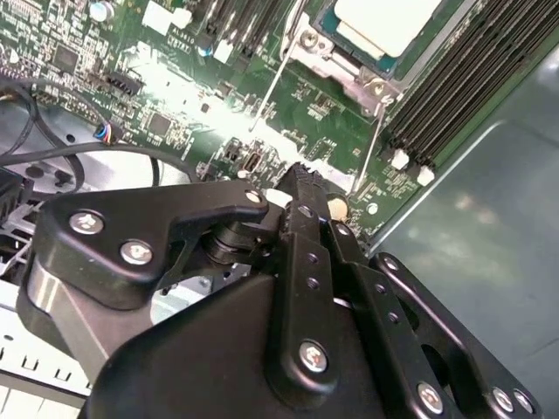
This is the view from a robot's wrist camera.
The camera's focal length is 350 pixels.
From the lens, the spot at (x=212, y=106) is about 202 mm away.
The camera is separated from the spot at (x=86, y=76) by 193 mm.
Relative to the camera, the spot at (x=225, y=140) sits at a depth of 213 mm.
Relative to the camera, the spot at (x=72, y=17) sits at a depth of 178 mm.
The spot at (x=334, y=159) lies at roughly 219 mm from the camera.
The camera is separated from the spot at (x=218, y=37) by 175 mm.
